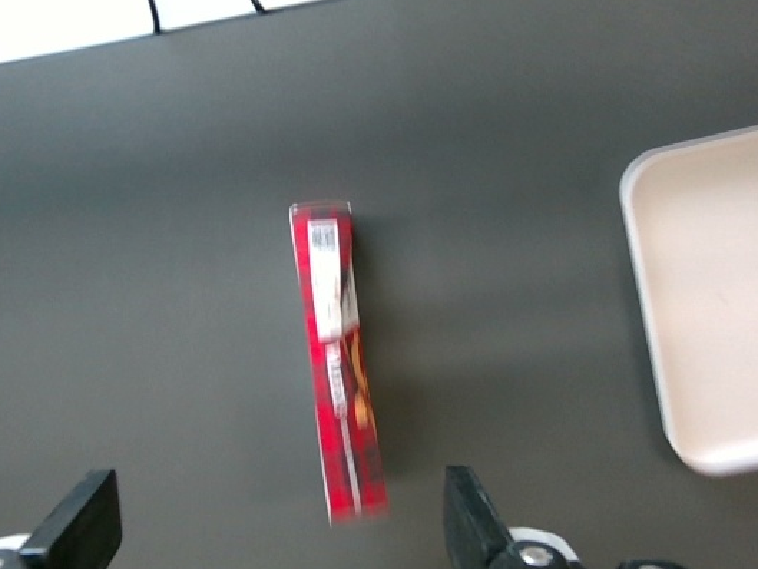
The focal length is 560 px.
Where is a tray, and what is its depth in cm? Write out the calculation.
Position in the image: (701, 300)
Edges: (695, 141), (695, 470)
Size in the image = 470 - 141 = 329 px
Physical size ≈ 27.2 cm
Depth = focal length · physical size / size in the image = 560 · 27.2 / 329 = 46.3 cm
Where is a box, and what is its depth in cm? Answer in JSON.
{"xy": [340, 357], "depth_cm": 36.9}
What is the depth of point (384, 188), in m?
0.463
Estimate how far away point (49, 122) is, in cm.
47.0
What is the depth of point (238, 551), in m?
0.481
